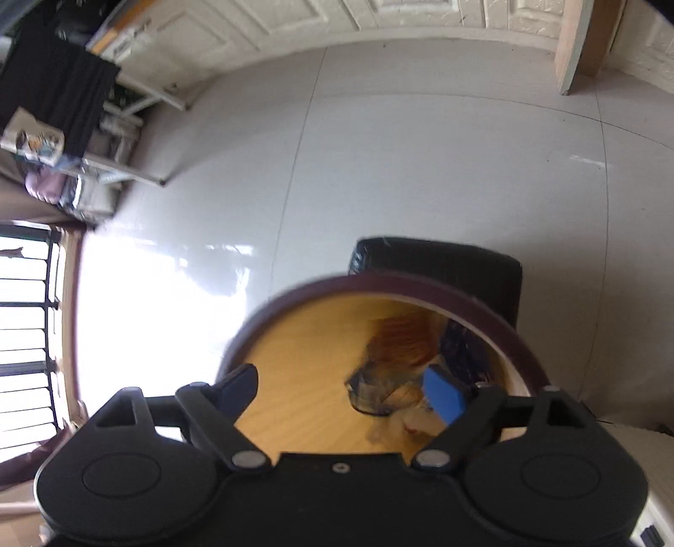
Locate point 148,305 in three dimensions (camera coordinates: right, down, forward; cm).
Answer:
(-74.6, 5.1, 103.6)

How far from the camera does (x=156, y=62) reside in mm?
786

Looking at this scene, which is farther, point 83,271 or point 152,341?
point 83,271

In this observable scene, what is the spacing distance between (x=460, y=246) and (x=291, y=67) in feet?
2.725

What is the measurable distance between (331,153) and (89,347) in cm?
164.2

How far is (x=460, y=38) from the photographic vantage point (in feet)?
1.937

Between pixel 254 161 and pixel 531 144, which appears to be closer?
pixel 531 144

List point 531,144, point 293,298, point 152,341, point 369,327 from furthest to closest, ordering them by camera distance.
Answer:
point 152,341
point 531,144
point 369,327
point 293,298

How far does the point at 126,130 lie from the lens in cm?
105.8

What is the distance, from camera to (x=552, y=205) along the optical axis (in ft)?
1.775

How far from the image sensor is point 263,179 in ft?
2.691

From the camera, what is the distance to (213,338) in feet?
2.904

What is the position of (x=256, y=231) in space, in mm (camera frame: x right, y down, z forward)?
(-238, -166, 825)

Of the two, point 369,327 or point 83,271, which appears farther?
point 83,271

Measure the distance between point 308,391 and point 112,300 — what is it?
134.2 cm

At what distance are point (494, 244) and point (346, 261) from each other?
13.07 inches

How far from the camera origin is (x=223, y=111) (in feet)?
2.966

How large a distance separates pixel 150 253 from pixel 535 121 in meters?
1.304

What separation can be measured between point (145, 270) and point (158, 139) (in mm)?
571

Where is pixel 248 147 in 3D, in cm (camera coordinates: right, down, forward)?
(-28.8, -43.8, 84.9)

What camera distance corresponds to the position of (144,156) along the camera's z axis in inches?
43.21

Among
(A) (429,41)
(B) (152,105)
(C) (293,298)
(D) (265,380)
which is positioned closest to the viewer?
(C) (293,298)

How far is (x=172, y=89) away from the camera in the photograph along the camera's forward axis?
1.008 metres
